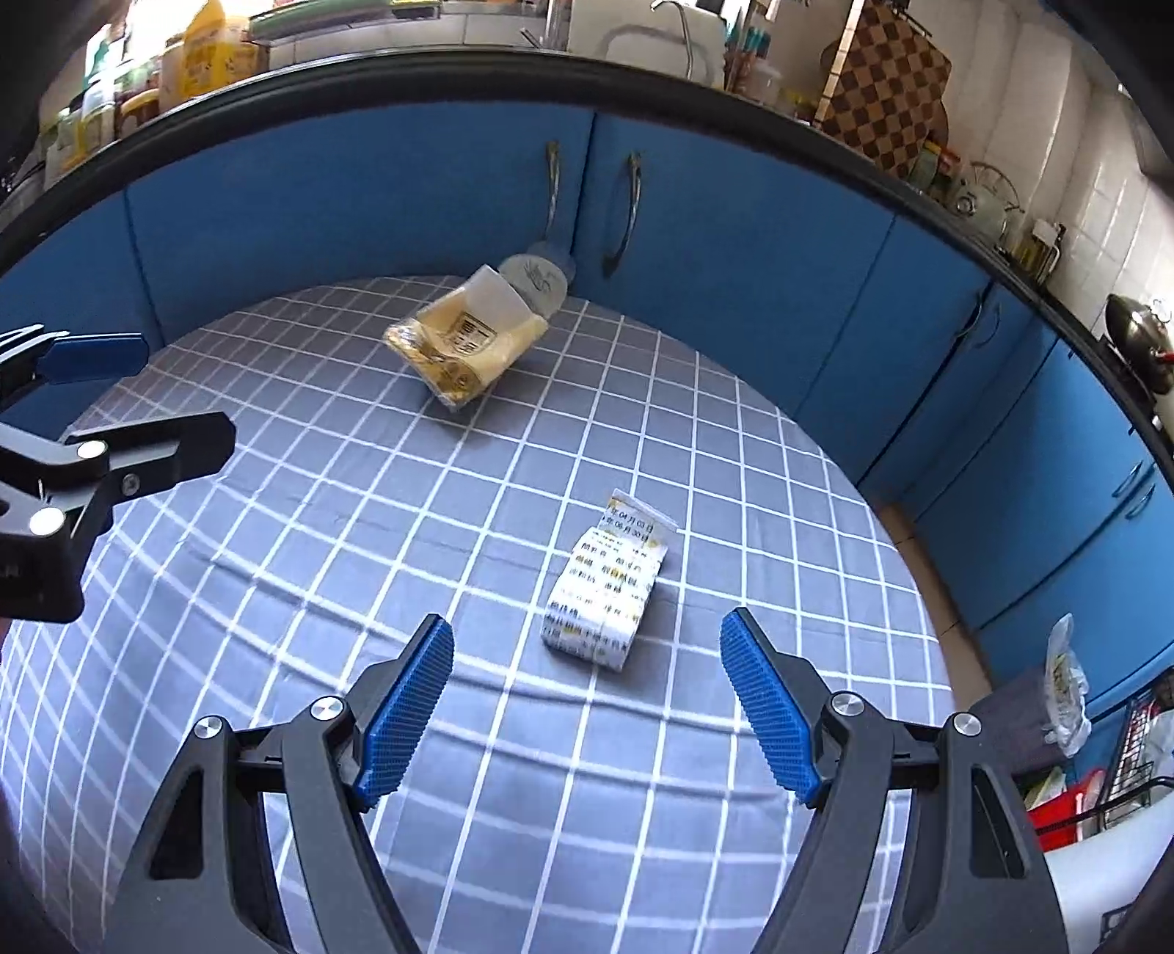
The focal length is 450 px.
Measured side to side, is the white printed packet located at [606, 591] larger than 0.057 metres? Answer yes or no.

No.

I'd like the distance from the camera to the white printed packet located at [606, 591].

146 millimetres.

